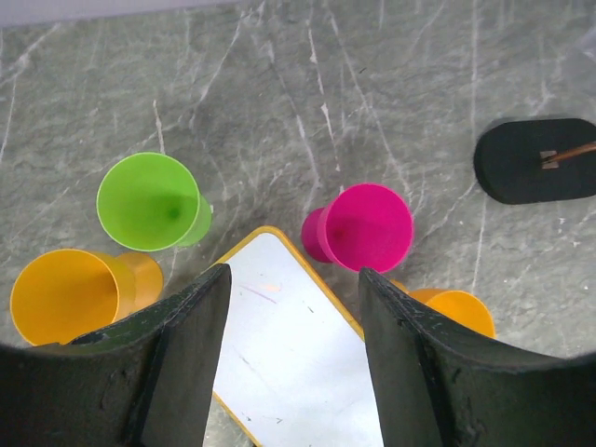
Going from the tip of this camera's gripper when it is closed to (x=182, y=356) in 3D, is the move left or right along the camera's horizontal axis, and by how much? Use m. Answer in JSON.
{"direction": "left", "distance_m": 0.030}

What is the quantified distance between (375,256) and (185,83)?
0.331 metres

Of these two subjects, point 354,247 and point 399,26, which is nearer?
point 354,247

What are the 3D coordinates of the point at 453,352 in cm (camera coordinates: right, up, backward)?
(2.8, -2.3, -6.6)

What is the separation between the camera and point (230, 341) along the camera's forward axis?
0.400 metres

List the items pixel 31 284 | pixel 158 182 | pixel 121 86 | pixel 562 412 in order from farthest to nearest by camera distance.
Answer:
pixel 121 86 → pixel 158 182 → pixel 31 284 → pixel 562 412

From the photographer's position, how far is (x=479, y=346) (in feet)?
0.232

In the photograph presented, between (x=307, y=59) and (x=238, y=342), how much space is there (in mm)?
379

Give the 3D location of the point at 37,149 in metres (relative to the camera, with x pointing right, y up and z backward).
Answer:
(-0.321, 0.095, -0.447)

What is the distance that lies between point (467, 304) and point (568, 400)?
0.355m

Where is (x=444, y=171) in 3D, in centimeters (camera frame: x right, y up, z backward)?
(21.1, 7.7, -52.0)

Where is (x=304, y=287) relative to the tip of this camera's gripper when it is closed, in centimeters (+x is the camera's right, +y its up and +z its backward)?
(0.6, -4.0, -20.2)

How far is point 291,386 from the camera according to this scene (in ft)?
1.294

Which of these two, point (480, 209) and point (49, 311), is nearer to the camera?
point (49, 311)

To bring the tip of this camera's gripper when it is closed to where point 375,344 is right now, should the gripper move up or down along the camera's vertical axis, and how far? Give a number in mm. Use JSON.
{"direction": "down", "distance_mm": 18}

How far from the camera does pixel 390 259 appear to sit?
343mm

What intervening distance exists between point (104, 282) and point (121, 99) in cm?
23.5

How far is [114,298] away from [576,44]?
75.4 centimetres

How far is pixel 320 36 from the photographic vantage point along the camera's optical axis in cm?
50.5

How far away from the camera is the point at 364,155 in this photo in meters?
0.505

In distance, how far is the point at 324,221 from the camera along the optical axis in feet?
1.072

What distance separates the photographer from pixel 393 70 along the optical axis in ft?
1.696

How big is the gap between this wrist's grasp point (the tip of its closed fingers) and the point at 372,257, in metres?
0.235

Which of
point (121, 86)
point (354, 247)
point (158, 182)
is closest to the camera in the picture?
point (158, 182)

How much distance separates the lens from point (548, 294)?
53.3 centimetres

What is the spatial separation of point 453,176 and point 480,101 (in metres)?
0.122
